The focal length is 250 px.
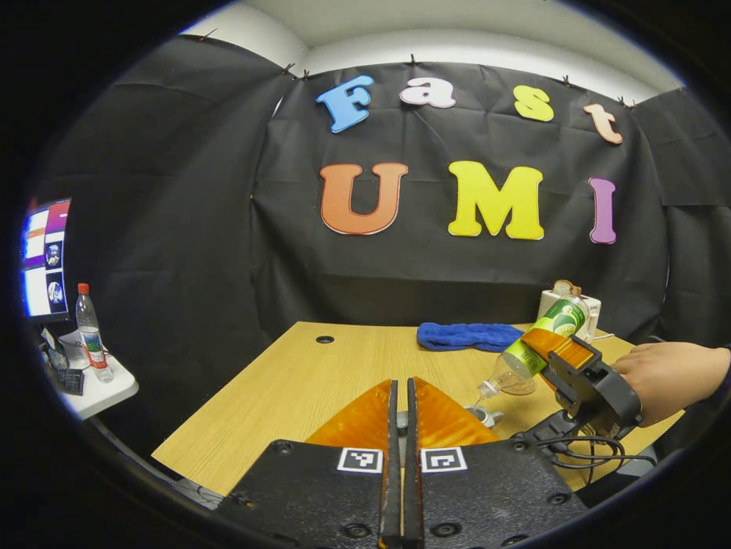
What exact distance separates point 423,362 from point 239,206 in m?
0.84

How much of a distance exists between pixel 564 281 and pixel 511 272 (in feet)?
0.61

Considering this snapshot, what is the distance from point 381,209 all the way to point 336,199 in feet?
0.54

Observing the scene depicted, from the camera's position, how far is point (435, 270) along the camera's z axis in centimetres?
77.2

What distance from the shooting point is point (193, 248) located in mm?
656

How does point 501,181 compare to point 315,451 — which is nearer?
point 315,451

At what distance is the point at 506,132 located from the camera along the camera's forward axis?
2.240 feet

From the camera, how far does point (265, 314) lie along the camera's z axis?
0.89 metres

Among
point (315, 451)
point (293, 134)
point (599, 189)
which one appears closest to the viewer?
point (315, 451)

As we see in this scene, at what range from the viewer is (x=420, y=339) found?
2.112 feet

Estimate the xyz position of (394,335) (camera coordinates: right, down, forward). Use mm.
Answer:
(88, 212, 745)

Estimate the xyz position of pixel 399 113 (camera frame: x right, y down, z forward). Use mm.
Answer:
(106, -713, 780)

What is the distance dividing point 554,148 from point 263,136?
1.17 metres

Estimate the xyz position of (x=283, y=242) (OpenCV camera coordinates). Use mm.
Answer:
(-296, -132, 861)

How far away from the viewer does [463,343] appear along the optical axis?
0.61 m

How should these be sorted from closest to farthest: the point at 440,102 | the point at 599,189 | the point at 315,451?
the point at 315,451
the point at 599,189
the point at 440,102

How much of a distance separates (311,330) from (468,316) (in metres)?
0.52

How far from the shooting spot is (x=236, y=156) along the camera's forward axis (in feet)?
2.46

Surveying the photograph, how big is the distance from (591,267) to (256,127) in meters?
1.45

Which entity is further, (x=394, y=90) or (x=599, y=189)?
(x=394, y=90)

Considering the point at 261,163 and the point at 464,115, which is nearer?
the point at 464,115

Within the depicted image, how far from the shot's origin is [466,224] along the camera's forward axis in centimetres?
74.8

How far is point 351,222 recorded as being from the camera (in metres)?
0.83
